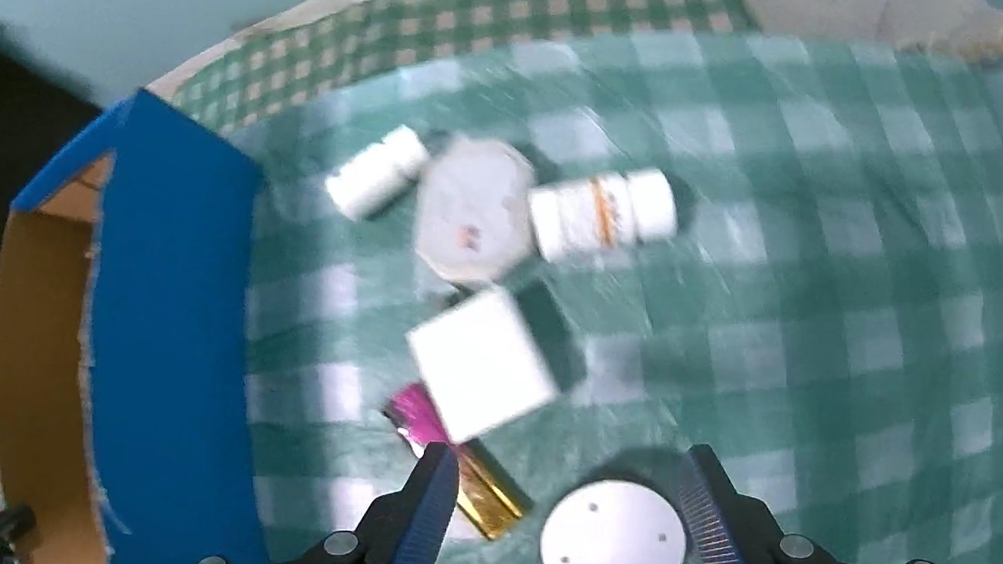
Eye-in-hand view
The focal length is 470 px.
> After img = np.flipud(img), which side of the small white bottle @ (x=376, y=173) is the silver round disc @ (x=615, y=546) on, right or left? Format: JSON
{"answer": "right"}
> Starting at the larger labelled white bottle @ (x=603, y=214) in the picture, which direction, left or right, leads horizontally to the small white bottle @ (x=376, y=173)? Format: JSON
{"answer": "left"}
